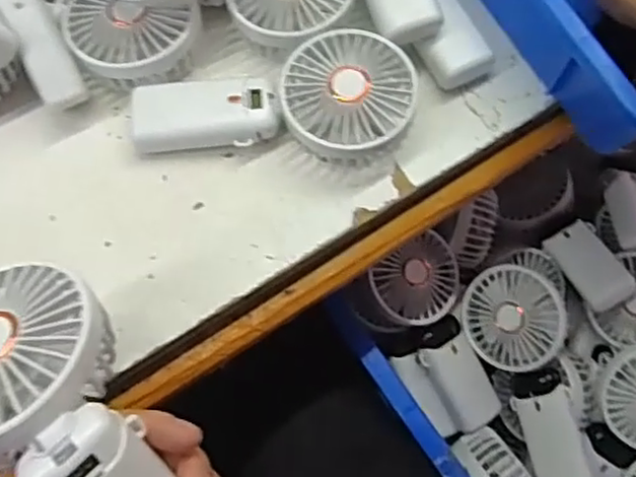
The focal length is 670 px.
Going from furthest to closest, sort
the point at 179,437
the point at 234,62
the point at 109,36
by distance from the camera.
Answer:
the point at 234,62
the point at 109,36
the point at 179,437

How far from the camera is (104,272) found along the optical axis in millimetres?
416

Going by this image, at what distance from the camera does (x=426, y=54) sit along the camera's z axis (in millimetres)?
455

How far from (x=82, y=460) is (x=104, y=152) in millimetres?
222

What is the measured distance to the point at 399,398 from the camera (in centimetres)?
58.7

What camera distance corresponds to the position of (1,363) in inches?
11.61

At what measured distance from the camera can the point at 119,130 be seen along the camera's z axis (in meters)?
0.446

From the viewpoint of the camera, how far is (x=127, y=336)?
406 mm

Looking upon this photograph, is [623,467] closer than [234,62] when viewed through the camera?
No

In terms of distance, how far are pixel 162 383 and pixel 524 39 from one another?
1.079 ft

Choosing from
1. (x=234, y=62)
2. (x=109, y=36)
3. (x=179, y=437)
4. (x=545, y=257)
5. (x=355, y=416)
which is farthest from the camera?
(x=545, y=257)

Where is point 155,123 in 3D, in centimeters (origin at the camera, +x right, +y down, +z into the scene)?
(-10.2, -7.5, 42.3)

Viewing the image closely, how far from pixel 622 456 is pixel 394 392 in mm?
206

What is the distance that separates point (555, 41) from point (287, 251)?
216 millimetres

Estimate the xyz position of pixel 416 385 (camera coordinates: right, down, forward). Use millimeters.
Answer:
(91, 128, 638)

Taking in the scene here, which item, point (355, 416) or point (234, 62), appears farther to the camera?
point (355, 416)

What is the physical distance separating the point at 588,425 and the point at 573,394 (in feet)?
0.141

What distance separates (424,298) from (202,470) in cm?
32.5

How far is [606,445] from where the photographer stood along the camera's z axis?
61.1cm

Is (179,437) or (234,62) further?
(234,62)

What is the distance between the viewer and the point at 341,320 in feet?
1.959

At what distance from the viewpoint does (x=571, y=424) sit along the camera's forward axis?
58.7 centimetres

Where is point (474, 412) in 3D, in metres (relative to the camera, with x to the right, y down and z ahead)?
(0.139, 0.148, 0.619)
